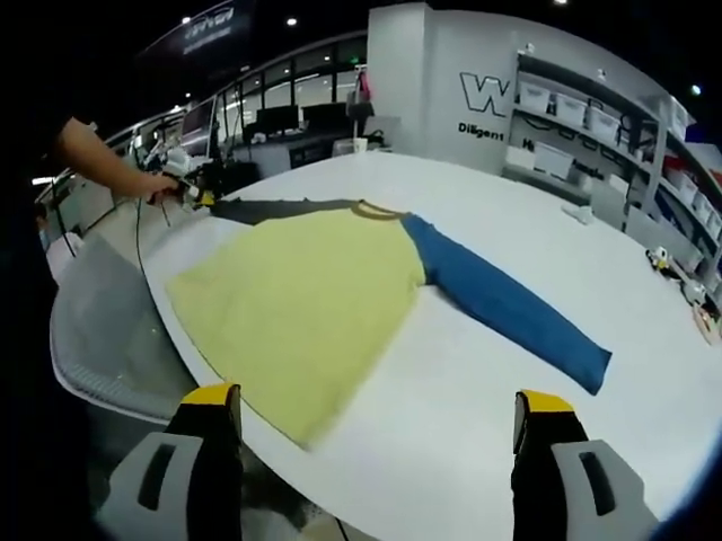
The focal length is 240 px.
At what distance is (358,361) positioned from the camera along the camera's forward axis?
0.739ft

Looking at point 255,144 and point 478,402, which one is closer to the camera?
point 478,402

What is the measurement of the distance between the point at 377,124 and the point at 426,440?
270.5cm

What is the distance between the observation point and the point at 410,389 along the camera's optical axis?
204 millimetres

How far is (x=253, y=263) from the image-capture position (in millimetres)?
348

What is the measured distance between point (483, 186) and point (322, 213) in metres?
0.588

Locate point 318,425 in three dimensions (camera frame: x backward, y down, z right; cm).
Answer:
(-17.3, 12.2, -4.7)

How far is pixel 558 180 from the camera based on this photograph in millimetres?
1452

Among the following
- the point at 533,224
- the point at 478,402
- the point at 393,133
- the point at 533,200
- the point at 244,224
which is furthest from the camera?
the point at 393,133

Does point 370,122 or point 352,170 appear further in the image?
point 370,122

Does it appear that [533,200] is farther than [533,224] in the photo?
Yes

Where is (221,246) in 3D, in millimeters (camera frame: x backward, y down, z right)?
(-394, -70, -296)

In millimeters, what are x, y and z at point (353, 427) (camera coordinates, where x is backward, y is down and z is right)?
(-174, 123, -17)

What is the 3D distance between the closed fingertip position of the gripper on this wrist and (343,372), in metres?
0.101

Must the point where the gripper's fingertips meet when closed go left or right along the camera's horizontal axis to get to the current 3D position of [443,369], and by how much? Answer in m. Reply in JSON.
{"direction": "right", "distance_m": 0.059}

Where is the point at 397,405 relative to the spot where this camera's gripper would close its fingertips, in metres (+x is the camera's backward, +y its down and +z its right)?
(-0.064, 0.054, 0.010)

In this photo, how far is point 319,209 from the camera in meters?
0.505

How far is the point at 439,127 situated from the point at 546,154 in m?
1.240

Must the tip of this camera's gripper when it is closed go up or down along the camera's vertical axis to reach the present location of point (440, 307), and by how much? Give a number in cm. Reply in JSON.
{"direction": "up", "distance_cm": 2.4}

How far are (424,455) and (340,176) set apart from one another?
0.773 metres

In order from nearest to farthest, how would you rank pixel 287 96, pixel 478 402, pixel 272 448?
pixel 272 448 < pixel 478 402 < pixel 287 96

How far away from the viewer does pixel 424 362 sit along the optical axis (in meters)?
0.227

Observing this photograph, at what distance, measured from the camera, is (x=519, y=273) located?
0.345m

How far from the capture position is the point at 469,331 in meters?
0.256

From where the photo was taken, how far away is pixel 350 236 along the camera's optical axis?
1.331 ft

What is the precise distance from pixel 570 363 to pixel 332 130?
3.163m

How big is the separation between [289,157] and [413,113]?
4.502ft
